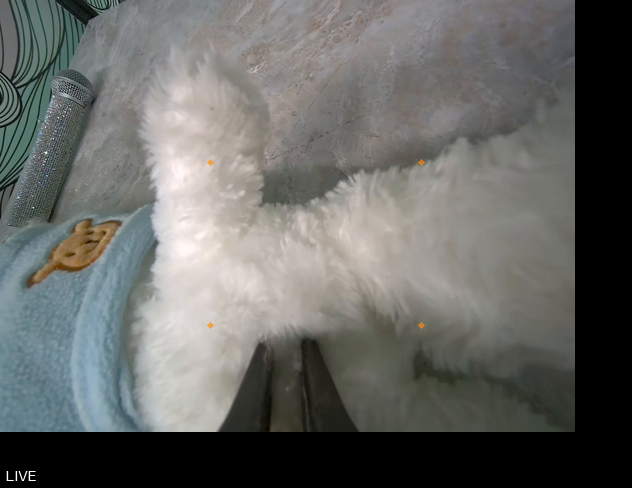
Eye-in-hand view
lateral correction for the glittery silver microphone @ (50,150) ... Left.
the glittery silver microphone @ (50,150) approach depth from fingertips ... 29.0 centimetres.
